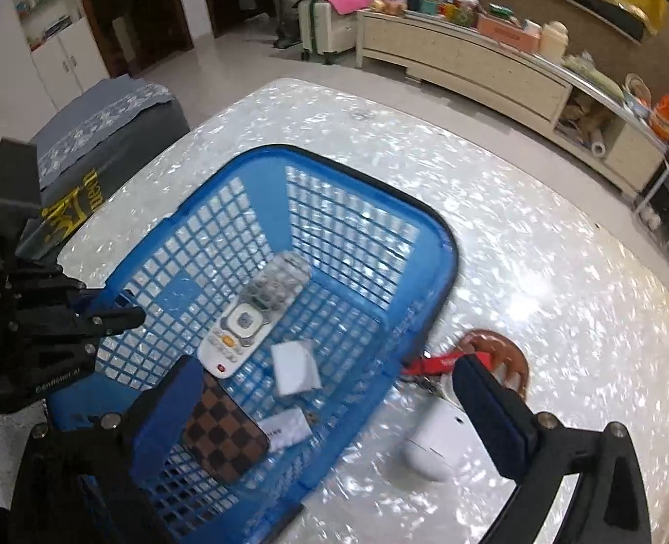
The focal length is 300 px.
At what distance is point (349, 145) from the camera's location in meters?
0.43

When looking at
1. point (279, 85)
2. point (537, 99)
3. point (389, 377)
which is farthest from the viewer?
point (537, 99)

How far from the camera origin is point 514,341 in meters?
0.28

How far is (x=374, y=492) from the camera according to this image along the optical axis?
216 mm

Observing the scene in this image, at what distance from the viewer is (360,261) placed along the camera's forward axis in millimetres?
265

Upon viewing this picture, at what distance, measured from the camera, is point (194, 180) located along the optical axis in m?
0.40

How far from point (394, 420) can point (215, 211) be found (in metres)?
0.24

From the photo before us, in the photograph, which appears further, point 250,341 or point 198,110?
point 198,110

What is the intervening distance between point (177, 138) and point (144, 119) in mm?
126

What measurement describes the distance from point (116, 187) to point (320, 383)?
2.445ft

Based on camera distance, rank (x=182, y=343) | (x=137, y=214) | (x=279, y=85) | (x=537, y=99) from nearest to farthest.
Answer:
1. (x=182, y=343)
2. (x=137, y=214)
3. (x=279, y=85)
4. (x=537, y=99)

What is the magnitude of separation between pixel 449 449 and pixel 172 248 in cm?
28.4

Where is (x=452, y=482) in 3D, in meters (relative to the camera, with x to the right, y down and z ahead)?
(0.112, 0.198, 0.215)

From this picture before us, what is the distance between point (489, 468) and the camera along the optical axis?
21.7cm

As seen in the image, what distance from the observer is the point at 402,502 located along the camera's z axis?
0.21m

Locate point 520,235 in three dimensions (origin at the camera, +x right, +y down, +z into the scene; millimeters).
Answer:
(254, -49, 348)

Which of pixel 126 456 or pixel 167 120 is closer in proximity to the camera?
pixel 126 456

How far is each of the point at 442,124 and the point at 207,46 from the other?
8.023 feet

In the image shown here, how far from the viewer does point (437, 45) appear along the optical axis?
43.67 inches

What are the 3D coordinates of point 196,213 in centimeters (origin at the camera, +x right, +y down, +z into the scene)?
(-10.3, -4.4, 20.4)

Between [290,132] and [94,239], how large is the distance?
37.0 centimetres

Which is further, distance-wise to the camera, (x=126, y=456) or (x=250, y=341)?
(x=250, y=341)

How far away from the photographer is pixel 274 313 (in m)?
0.28
